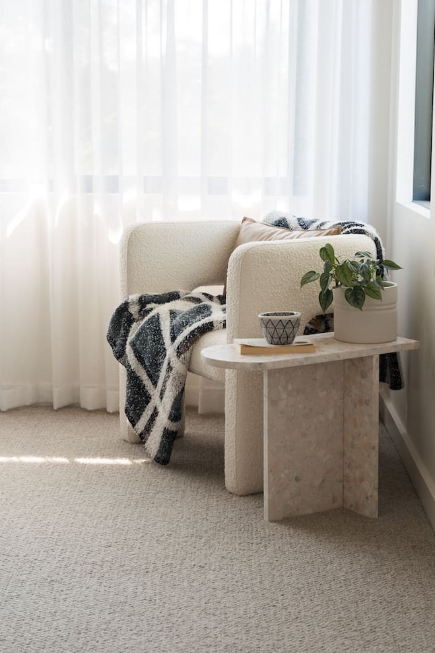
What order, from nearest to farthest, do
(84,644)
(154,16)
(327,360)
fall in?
(84,644) → (327,360) → (154,16)

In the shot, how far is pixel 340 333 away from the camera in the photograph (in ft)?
9.44

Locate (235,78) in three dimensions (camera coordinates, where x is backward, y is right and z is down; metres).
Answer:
(-3.87, 0.07, -0.94)

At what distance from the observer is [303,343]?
9.23ft

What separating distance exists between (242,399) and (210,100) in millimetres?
1387

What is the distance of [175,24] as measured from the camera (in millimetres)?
3823

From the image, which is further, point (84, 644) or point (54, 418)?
point (54, 418)

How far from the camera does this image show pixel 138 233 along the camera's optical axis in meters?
3.50

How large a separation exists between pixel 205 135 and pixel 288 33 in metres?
0.49

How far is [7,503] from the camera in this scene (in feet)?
9.75

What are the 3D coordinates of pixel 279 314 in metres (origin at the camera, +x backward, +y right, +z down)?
(-2.81, 0.17, -0.03)

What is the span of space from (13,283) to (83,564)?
5.61 ft

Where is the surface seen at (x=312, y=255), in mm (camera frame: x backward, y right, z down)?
(-3044, 281, -209)

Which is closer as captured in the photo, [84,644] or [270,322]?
[84,644]

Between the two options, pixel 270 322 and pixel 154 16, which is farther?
pixel 154 16

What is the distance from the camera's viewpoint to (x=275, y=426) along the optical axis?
9.22 feet

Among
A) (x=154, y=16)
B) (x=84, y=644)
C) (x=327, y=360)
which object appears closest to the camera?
(x=84, y=644)

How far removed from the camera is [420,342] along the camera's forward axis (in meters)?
3.11

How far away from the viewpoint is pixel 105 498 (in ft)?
9.88

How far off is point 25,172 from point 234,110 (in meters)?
0.84

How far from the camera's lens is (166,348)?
10.6 feet

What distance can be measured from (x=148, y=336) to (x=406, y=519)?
1002mm

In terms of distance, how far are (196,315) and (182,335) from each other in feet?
0.35
